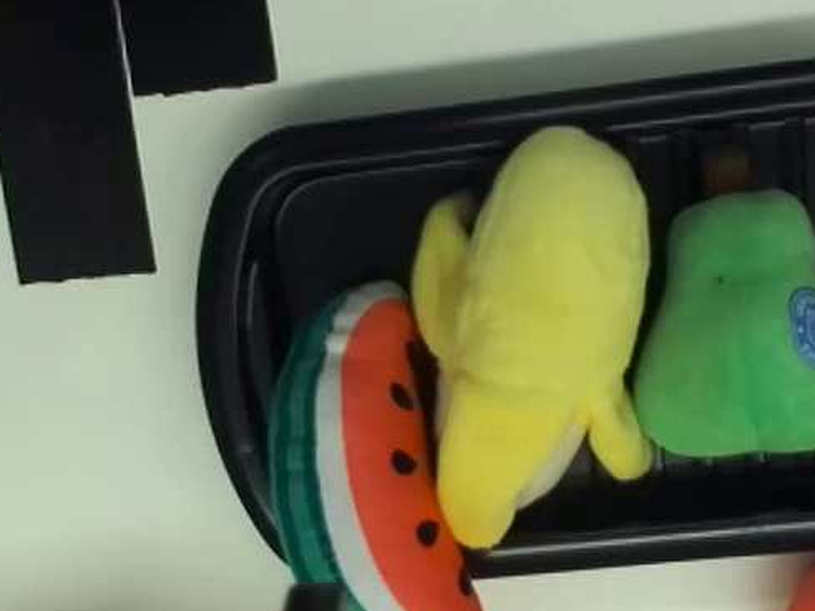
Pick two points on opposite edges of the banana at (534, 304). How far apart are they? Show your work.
Actual span ≈ 10.5 cm
Edge pixels: (520, 143), (551, 485)
Span in the image = √((551 − 520)² + (485 − 143)²) = 343 px
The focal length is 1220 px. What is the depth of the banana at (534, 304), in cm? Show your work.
Distance = focal length × actual span / span in the image = 1220 × 10.5 / 343 = 37.3 cm
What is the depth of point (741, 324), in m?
0.351
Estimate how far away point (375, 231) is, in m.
0.414
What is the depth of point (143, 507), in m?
0.448
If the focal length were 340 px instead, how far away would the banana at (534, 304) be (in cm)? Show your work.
Distance = focal length × actual span / span in the image = 340 × 10.5 / 343 = 10.4 cm
